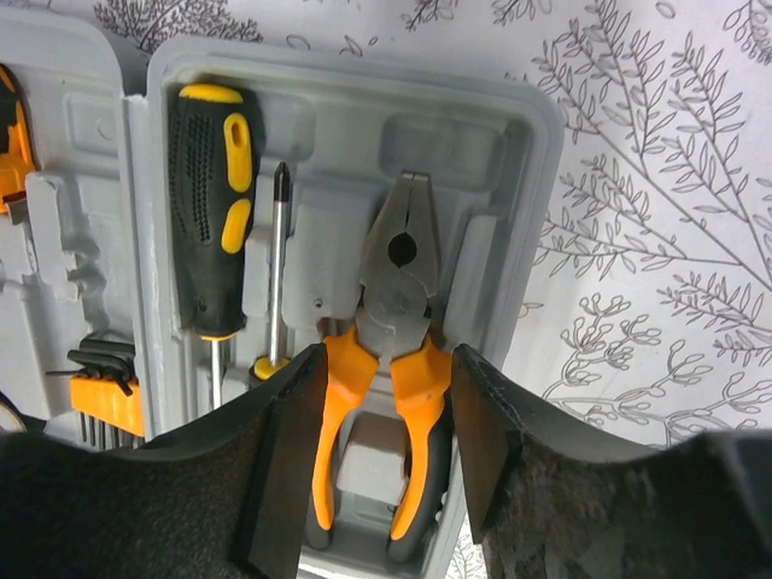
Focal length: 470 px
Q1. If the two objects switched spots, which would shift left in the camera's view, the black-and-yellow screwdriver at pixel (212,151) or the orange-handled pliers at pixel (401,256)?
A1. the orange-handled pliers

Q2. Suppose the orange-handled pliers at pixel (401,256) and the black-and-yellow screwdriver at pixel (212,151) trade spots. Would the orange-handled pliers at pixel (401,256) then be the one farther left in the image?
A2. yes

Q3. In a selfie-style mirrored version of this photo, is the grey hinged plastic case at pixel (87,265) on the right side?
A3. yes

